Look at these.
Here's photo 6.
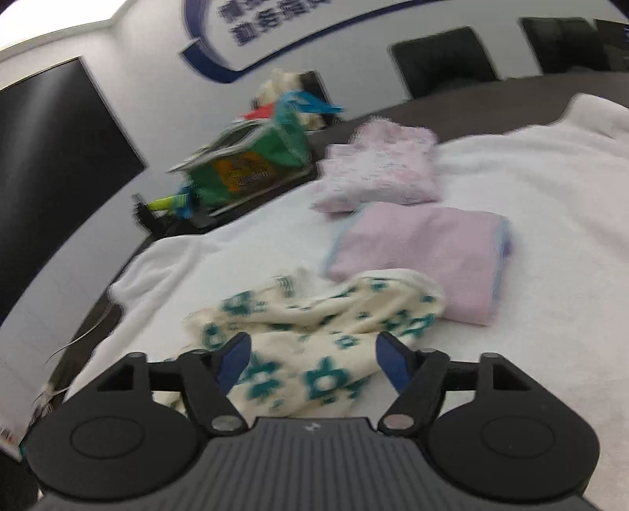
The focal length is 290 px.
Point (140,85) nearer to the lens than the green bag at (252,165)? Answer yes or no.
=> No.
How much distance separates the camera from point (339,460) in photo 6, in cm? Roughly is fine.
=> Around 5 cm.
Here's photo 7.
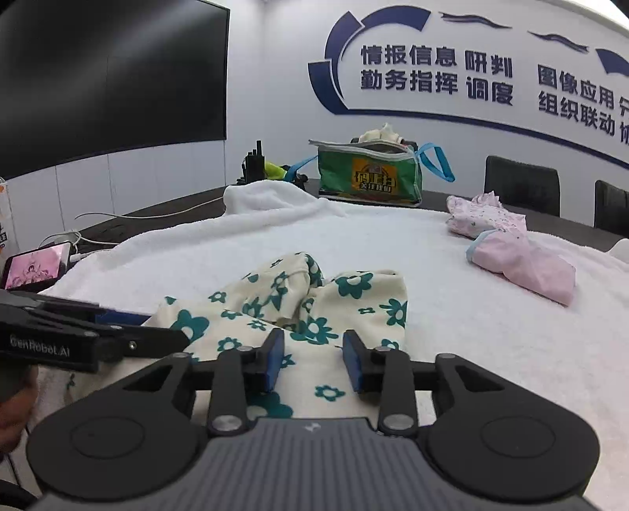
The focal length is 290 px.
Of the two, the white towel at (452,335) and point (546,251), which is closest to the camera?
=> The white towel at (452,335).
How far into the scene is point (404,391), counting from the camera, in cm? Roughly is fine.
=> Around 7 cm.
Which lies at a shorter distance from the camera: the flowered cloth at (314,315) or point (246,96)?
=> The flowered cloth at (314,315).
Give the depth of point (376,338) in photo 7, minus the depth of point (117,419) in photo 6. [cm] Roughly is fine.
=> 12 cm.
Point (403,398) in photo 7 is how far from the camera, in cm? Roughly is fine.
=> Around 7 cm.
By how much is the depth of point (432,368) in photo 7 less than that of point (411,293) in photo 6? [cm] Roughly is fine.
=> 9 cm.
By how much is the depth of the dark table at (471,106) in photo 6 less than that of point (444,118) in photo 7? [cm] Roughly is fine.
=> 162 cm.
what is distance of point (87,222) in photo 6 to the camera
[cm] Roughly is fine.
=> Around 171 cm.
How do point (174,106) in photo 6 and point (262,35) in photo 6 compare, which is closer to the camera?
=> Point (262,35) in photo 6.
